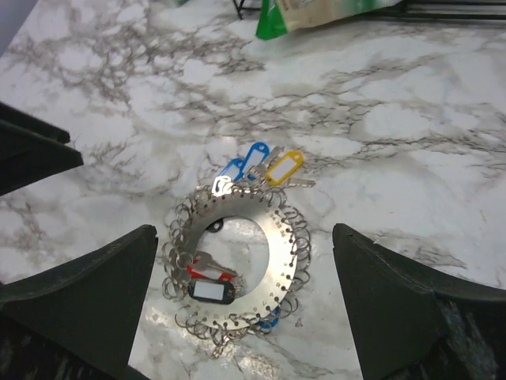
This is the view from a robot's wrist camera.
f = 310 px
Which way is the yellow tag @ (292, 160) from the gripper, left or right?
Right
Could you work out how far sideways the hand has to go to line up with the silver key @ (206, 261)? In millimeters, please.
Left: 45 mm
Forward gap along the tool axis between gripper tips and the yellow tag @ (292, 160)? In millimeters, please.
Approx. 166 mm
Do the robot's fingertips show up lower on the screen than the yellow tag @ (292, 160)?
Yes
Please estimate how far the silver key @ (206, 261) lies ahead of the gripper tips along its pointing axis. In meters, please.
Approx. 0.075 m
